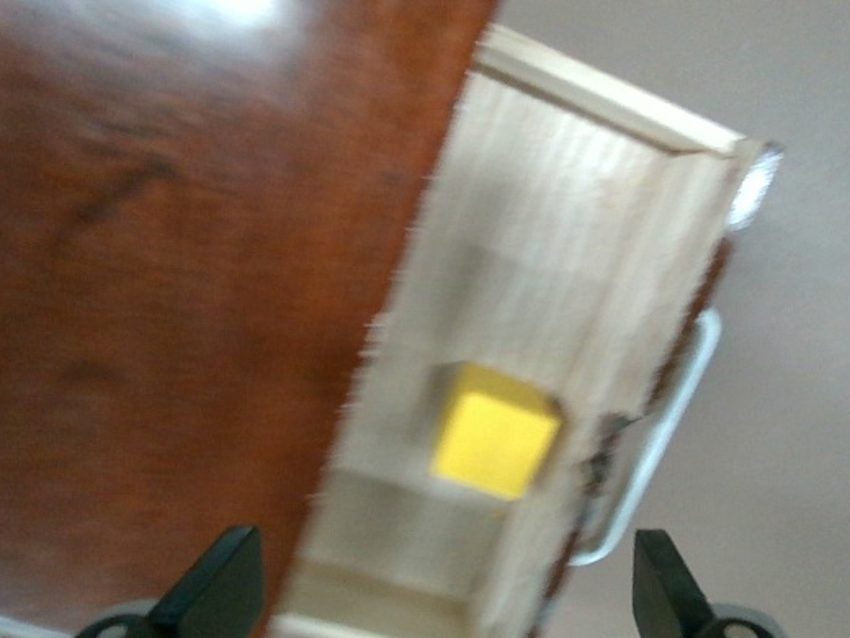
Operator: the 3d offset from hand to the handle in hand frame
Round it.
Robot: 10 cm to the right, 0 cm up and 15 cm forward in the gripper frame.
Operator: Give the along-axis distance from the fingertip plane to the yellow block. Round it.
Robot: The yellow block is 15 cm ahead.
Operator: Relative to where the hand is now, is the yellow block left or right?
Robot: From what I can see, right.
